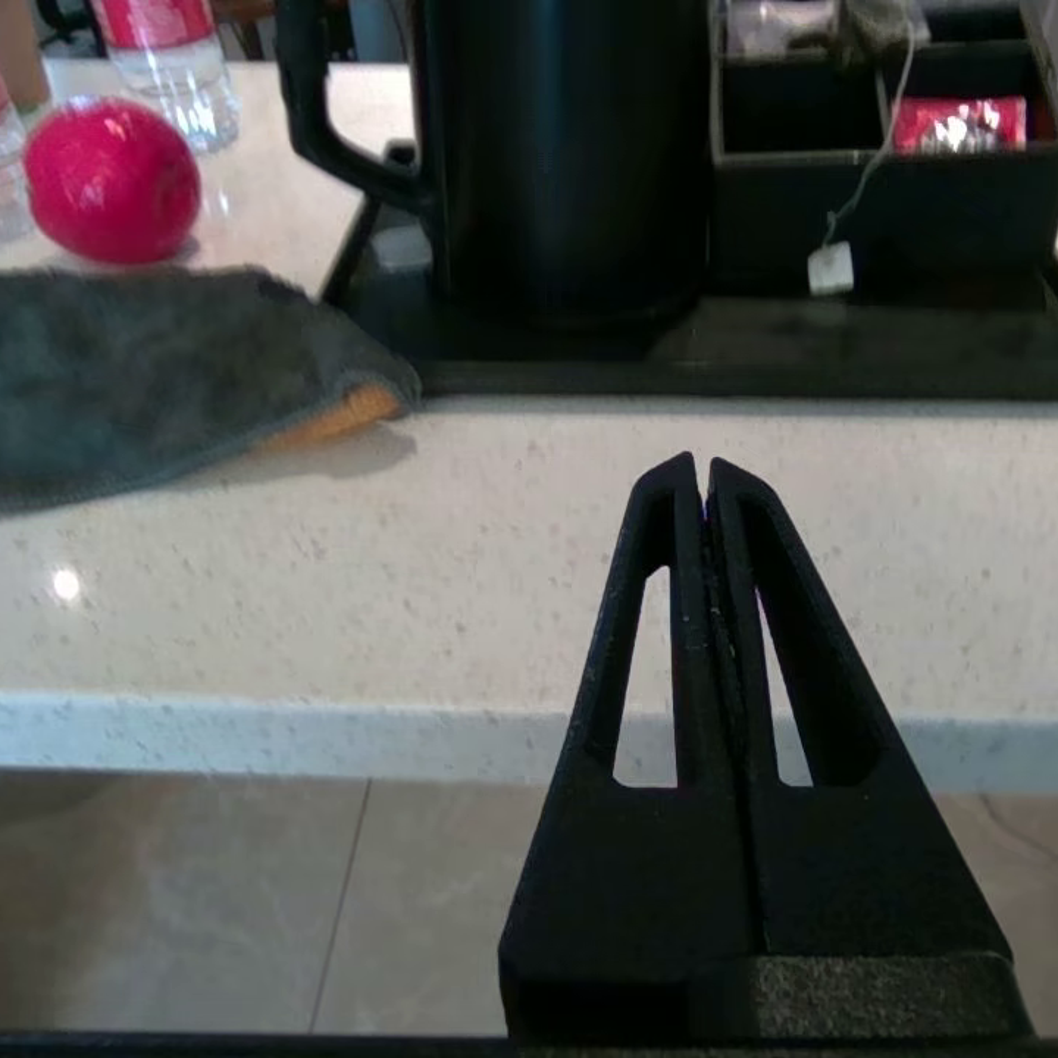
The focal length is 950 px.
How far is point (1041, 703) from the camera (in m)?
0.284
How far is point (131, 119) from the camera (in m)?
0.454
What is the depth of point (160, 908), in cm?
113.5
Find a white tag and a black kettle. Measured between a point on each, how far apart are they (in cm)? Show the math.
White tag: pixel (830, 262), depth: about 45.4 cm
Black kettle: pixel (556, 185), depth: about 40.3 cm
Offset in the image plane: about 12.9 cm
Depth offset = 45.4 - 40.3 = 5.1 cm
Straight-line distance = sqrt(offset in the image plane^2 + depth offset^2) = sqrt(12.9^2 + 5.1^2) = 13.9 cm
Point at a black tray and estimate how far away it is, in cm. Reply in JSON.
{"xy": [1007, 335], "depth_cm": 41.7}
